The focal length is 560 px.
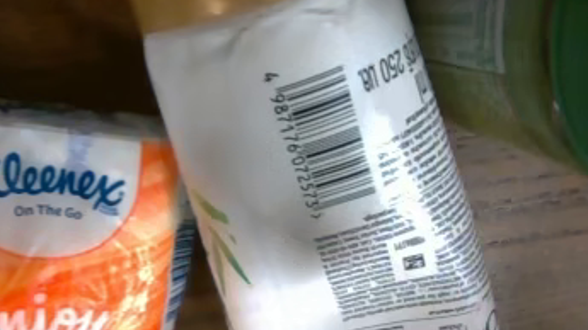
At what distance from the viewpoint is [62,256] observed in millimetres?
110

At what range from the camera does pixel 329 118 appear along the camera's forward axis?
0.10m

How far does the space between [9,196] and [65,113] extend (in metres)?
0.02

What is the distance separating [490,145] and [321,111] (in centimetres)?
8.5

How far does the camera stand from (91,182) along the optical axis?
0.11m

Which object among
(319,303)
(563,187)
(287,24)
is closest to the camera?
(287,24)

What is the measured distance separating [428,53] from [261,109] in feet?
0.16

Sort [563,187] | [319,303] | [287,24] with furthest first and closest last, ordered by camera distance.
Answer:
[563,187] → [319,303] → [287,24]

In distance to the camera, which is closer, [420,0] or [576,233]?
[420,0]

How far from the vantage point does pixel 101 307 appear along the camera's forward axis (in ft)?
0.38

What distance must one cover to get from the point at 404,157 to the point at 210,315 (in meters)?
0.08

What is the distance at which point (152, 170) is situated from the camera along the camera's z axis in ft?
0.37

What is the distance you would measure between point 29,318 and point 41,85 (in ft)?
0.18

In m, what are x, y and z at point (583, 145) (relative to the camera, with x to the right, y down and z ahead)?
(0.045, -0.003, 0.088)

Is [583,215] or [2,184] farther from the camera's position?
[583,215]

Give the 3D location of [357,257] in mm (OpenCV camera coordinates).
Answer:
(12, 19, 110)

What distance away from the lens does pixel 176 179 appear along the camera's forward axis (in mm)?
117

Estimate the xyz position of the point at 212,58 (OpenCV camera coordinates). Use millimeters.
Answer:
(-14, -18, 93)

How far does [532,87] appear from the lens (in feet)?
0.31

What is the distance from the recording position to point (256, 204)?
0.342 ft

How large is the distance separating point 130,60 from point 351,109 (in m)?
0.06

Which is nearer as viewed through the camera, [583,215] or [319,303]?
[319,303]

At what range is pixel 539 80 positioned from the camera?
3.57 inches
